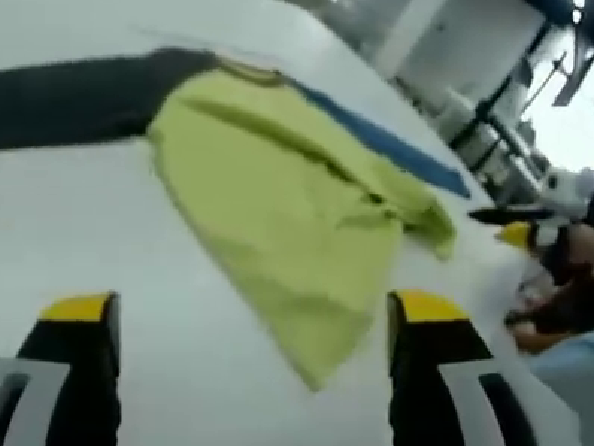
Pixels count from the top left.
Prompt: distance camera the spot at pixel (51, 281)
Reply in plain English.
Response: I'd say 14.3 centimetres.

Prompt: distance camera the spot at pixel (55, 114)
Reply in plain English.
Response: I'd say 20.0 centimetres.

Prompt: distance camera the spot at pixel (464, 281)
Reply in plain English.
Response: I'd say 39.4 centimetres.

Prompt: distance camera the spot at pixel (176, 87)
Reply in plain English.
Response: I'd say 30.3 centimetres.

